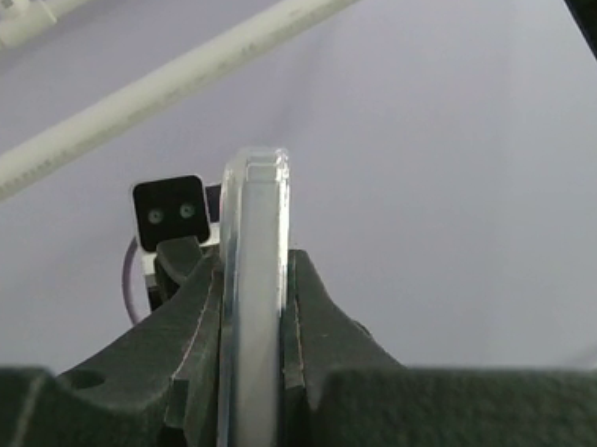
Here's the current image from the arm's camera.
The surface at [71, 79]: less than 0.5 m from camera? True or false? false
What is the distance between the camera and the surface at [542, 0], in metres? 0.829 m
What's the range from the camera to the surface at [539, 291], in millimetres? 854 mm
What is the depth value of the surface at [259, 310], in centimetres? 11.2 cm
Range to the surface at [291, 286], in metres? 0.115 m
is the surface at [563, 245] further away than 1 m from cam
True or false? false
